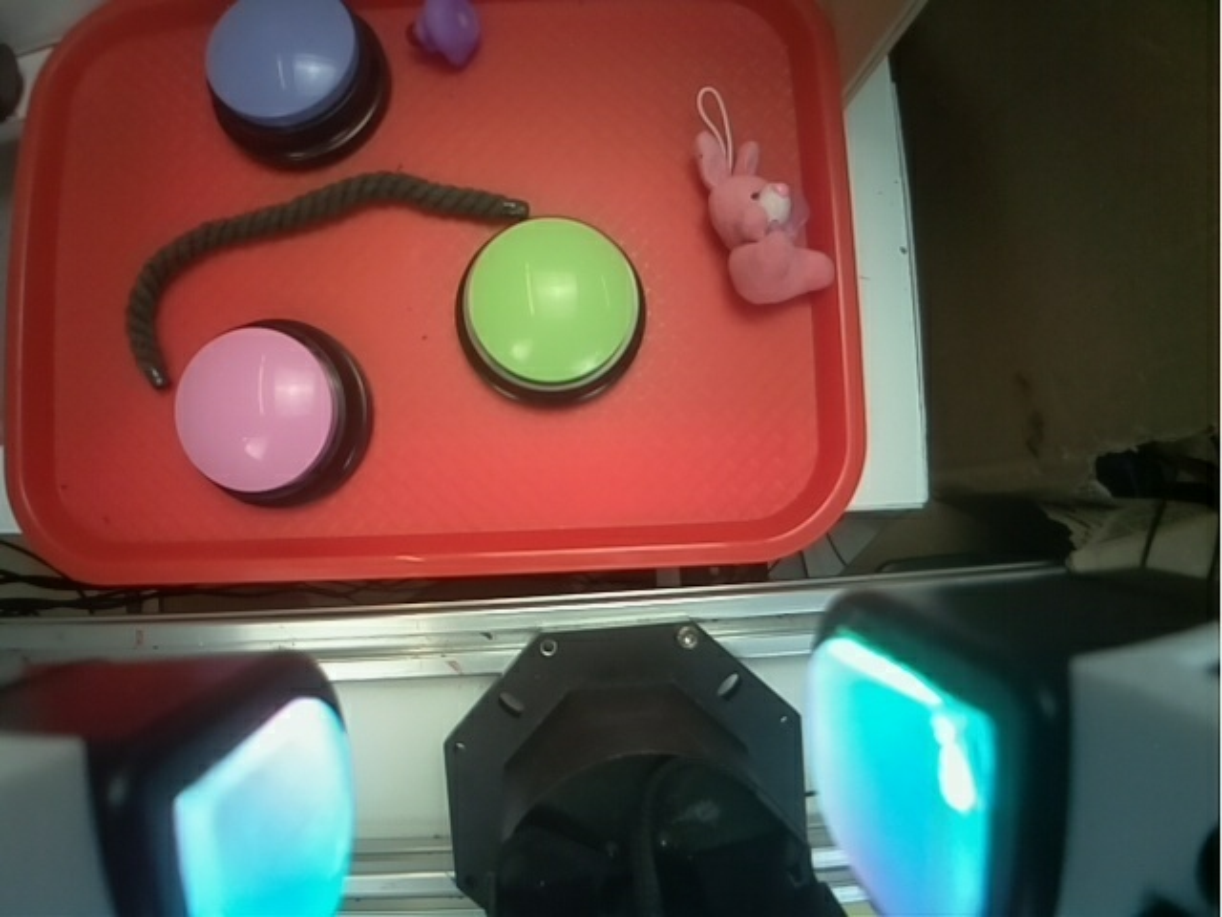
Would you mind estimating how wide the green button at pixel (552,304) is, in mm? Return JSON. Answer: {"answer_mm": 84}
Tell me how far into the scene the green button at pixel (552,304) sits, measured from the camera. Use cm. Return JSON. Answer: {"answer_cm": 28.2}
